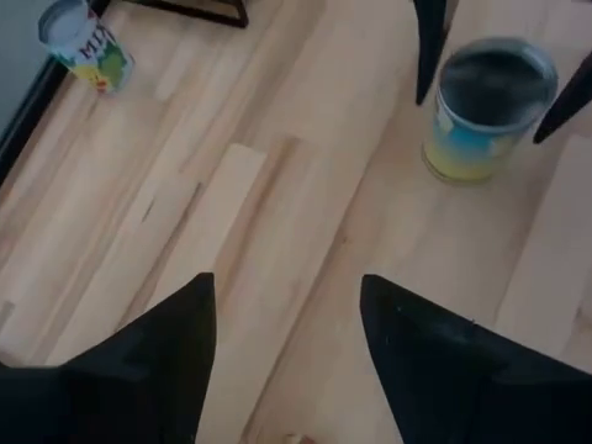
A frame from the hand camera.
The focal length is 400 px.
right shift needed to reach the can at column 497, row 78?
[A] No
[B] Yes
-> B
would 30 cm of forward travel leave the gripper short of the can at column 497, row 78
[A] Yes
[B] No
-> B
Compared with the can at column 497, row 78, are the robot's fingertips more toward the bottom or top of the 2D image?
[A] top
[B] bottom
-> B
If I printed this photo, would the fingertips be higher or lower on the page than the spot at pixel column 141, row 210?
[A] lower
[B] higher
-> A
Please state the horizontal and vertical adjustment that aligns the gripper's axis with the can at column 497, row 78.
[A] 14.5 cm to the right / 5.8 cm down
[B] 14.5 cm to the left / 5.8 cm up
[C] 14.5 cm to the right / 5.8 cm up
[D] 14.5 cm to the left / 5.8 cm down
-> C
